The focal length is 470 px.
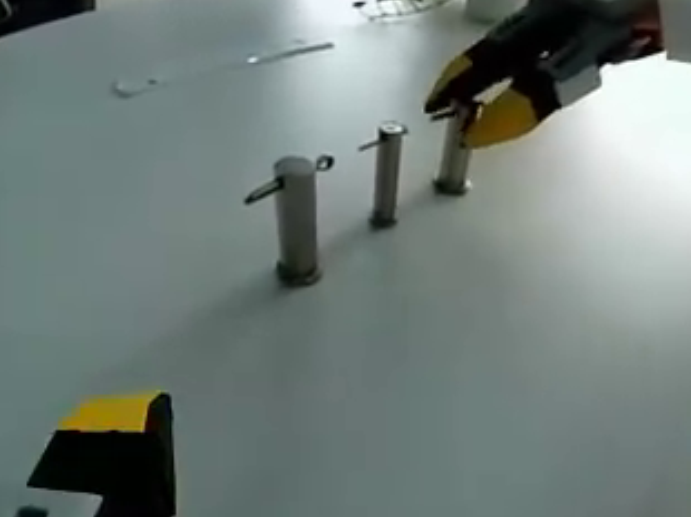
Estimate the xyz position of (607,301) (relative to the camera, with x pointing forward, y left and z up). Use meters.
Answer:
(0.239, -0.146, -0.029)

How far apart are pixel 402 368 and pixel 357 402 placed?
27 mm

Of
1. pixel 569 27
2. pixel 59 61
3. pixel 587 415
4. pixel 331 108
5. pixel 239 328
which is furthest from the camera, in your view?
pixel 59 61

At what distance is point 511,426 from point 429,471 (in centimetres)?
4.2

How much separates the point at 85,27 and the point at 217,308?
0.759 meters

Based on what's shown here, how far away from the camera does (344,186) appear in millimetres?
324

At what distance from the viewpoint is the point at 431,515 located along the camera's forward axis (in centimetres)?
15.6

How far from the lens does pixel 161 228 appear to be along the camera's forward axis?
0.280 meters

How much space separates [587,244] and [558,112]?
236 millimetres

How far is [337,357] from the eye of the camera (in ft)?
0.704

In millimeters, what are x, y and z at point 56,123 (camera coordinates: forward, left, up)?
(393, 293, 118)

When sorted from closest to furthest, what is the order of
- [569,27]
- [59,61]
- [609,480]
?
[609,480]
[569,27]
[59,61]

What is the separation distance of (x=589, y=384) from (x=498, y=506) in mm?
79

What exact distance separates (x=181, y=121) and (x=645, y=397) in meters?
0.404

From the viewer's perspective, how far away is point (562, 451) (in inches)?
6.80

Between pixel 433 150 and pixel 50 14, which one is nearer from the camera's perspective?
pixel 433 150

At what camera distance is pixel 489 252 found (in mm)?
272

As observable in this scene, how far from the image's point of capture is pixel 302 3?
2.701 feet

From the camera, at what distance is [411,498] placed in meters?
0.162

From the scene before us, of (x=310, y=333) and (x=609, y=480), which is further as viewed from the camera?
(x=310, y=333)

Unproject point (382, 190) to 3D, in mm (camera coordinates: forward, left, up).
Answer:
(274, -21, 40)

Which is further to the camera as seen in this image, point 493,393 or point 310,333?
point 310,333

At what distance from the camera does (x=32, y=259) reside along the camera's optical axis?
0.821 ft
